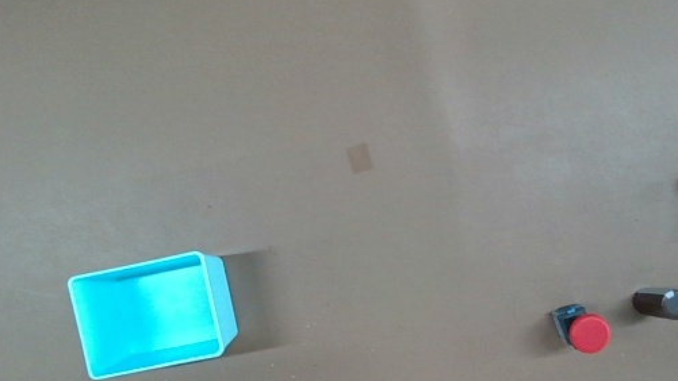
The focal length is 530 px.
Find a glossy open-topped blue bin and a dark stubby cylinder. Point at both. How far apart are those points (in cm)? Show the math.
Glossy open-topped blue bin: at (153, 314), depth: about 59.8 cm
Dark stubby cylinder: at (662, 303), depth: about 51.3 cm
Difference across the image: about 53.8 cm
Depth difference = 59.8 - 51.3 = 8.5 cm
Total distance = sqrt(difference across the image^2 + depth difference^2) = sqrt(53.8^2 + 8.5^2) = 54.5 cm
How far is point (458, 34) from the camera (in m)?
0.565
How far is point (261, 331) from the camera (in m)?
0.593
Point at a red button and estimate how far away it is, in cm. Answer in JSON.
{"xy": [583, 331], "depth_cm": 49.9}
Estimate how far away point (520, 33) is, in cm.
56.2
